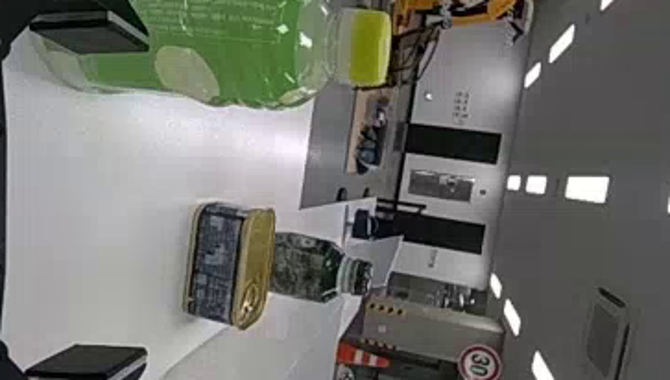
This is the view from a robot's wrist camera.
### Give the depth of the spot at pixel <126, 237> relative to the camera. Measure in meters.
around 0.255 meters

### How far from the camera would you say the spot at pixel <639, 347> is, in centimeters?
around 308.4 centimeters

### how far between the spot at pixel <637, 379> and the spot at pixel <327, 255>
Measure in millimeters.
around 3826 millimeters

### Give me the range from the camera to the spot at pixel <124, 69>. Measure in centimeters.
around 18.1 centimeters

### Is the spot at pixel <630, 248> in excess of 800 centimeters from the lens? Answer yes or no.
no

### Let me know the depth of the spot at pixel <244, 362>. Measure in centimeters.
around 33.8 centimeters

